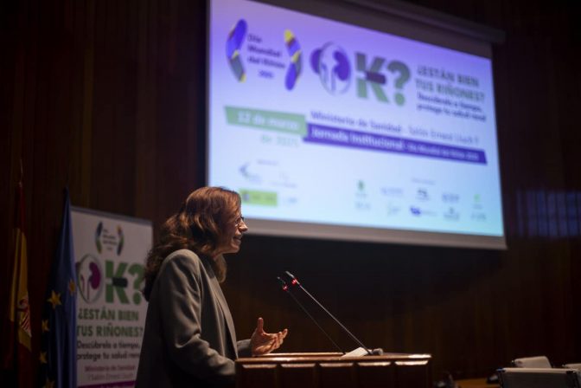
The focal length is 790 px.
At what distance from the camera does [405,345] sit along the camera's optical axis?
586 cm

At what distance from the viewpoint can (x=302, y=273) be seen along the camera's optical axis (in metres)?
5.47

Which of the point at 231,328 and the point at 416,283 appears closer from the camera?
the point at 231,328

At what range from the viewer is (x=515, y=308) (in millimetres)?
6520

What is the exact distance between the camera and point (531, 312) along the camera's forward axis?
21.6 feet

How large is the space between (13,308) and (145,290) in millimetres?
1783

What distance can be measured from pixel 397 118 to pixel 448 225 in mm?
899

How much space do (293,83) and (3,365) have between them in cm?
267

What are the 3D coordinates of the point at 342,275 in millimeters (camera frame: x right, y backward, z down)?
(373, -5645, 583)

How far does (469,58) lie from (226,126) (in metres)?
2.43

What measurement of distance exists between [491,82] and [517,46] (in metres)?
0.64

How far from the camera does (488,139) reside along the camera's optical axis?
6391 millimetres

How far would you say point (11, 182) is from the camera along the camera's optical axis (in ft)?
13.8

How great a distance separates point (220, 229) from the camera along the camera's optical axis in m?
2.53

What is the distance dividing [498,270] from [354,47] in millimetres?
2200

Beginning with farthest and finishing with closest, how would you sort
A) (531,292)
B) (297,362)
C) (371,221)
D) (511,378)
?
(531,292)
(371,221)
(511,378)
(297,362)

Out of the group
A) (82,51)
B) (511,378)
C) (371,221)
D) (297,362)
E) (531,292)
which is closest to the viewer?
(297,362)

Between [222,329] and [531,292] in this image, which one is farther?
[531,292]

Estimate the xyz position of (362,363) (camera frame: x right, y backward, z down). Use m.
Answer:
(0.20, -2.16, 0.46)

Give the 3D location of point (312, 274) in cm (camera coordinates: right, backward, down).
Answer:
(15, -551, 56)

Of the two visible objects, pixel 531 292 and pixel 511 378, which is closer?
pixel 511 378

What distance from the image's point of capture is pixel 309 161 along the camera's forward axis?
17.7 ft

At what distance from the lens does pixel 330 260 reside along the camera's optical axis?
18.4ft
